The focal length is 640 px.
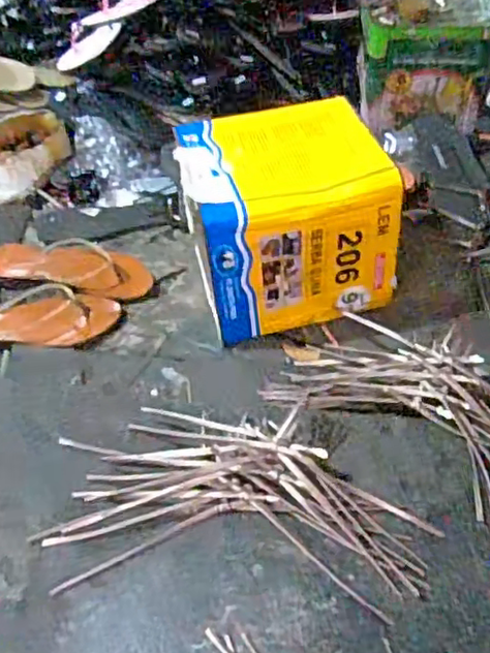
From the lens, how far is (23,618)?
2.158 feet

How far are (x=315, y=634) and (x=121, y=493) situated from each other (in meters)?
0.250

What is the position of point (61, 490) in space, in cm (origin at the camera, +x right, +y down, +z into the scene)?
(-20.2, 18.0, 73.7)

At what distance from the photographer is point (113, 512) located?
0.712m

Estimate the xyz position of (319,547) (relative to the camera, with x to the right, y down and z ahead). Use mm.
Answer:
(78, 226, 673)

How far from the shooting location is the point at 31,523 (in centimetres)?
71.5

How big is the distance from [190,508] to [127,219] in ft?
1.930

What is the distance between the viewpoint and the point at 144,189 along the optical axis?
1.145 m

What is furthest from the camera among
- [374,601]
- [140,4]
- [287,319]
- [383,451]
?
[140,4]

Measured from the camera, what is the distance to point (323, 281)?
34.42 inches

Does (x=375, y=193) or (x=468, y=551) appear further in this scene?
(x=375, y=193)

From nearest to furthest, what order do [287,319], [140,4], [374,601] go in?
[374,601] < [287,319] < [140,4]

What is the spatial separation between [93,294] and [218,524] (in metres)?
0.411

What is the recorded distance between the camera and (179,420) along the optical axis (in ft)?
2.578

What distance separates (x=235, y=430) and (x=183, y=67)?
807 millimetres

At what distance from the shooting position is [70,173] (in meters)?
1.145

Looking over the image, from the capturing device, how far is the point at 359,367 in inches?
32.24

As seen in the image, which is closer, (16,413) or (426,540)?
(426,540)

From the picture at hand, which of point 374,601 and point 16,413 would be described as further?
point 16,413

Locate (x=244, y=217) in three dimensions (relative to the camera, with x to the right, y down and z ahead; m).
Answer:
(0.000, -0.132, 0.770)

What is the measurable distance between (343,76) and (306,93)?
0.100 meters

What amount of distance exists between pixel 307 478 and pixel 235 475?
0.260ft

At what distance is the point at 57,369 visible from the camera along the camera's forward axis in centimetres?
87.4
